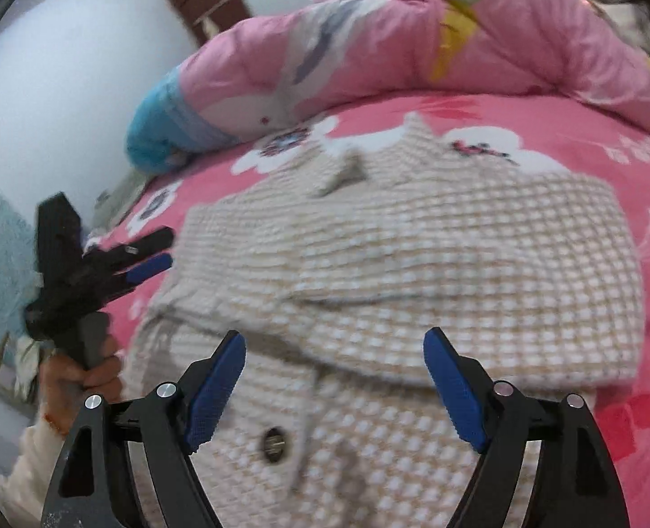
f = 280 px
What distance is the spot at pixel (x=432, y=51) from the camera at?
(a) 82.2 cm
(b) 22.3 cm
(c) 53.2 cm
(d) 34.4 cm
d
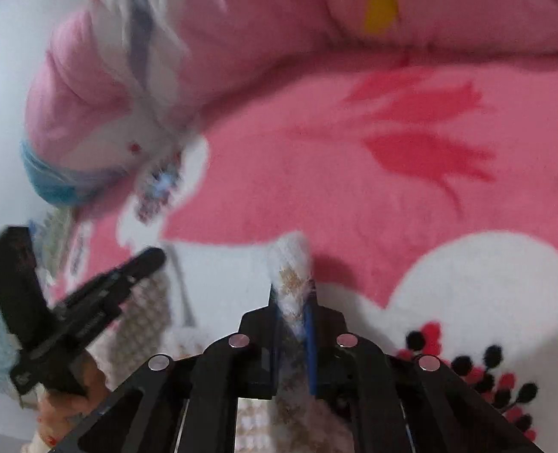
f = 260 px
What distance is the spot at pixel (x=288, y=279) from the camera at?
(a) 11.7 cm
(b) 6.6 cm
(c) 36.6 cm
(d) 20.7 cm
a
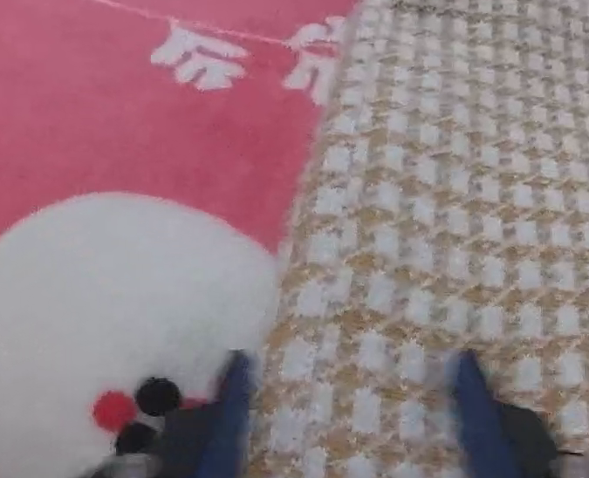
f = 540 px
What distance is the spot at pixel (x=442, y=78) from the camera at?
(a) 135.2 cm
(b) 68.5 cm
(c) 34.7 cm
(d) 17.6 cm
d
